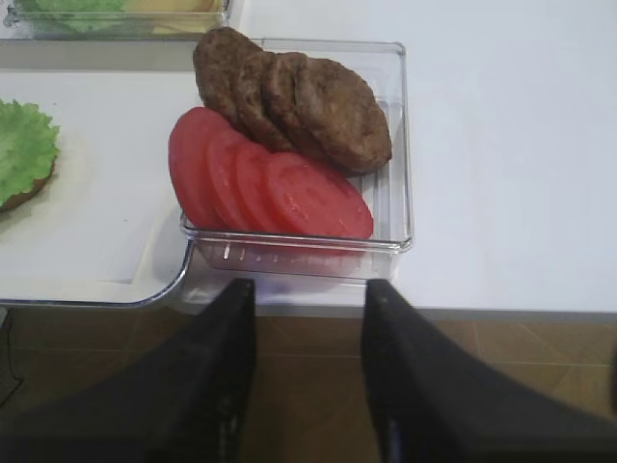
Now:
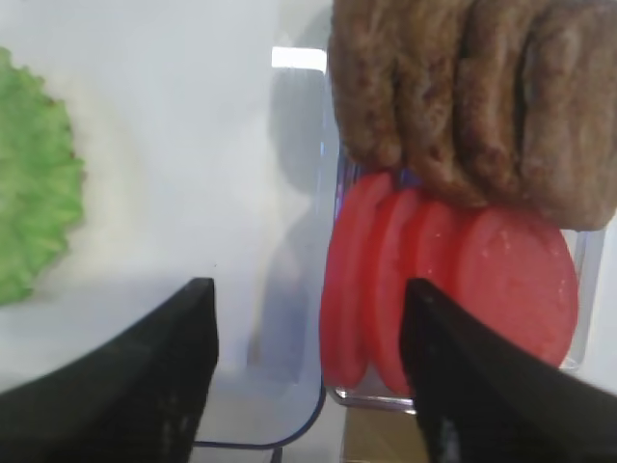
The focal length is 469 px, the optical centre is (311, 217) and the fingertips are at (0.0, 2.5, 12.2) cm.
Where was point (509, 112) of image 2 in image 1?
[288, 88]
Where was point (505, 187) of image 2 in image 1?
[292, 123]
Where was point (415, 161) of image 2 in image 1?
[242, 110]
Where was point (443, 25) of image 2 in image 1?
[253, 59]
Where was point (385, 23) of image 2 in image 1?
[221, 49]
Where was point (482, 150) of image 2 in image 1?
[272, 98]
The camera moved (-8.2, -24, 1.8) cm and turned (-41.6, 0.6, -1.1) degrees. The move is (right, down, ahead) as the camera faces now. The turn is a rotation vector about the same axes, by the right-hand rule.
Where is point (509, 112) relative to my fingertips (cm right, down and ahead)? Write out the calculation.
In image 1: (288, 88)
Lens distortion: small
With the camera's turn undone = (288, 88) rotated by (41.6, -0.6, 1.1) degrees = (273, -506)
Parallax in y = -506 - 112 = -618 px
Pixels from centre = -506 - 217 = -723 px
Depth = (focal length * move down - pixels from centre * move ahead) / parallax = (469 * (-24) - (-723) * 1.8) / (-618) = (-11256 - (-1301.4)) / (-618) = -9954.6 / (-618) = 16.1 cm
Right of the camera = (x - centre x) * depth / focal length = (509 - 311) * 16.1 / 469 = 6.8 cm
Down from the camera = (y - centre y) * depth / focal length = (112 - 217) * 16.1 / 469 = -3.6 cm
Offset = (right, down, depth) - fingertips = (6.8, -3.6, 16.1) - (0.0, 2.5, 12.2) = (6.8, -6.1, 3.9) cm
Is that point where the fingertips would close? no
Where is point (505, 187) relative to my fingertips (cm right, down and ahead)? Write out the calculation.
In image 1: (292, 123)
Lens distortion: small
With the camera's turn undone = (292, 123) rotated by (41.6, -0.6, 1.1) degrees = (281, -405)
Parallax in y = -405 - 187 = -592 px
Pixels from centre = -405 - 217 = -622 px
Depth = (focal length * move down - pixels from centre * move ahead) / parallax = (469 * (-24) - (-622) * 1.8) / (-592) = (-11256 - (-1119.6)) / (-592) = -10136.4 / (-592) = 17.1 cm
Right of the camera = (x - centre x) * depth / focal length = (505 - 311) * 17.1 / 469 = 7.1 cm
Down from the camera = (y - centre y) * depth / focal length = (187 - 217) * 17.1 / 469 = -1.1 cm
Offset = (right, down, depth) - fingertips = (7.1, -1.1, 17.1) - (0.0, 2.5, 12.2) = (7.1, -3.6, 4.9) cm
Is that point where the fingertips would close? no
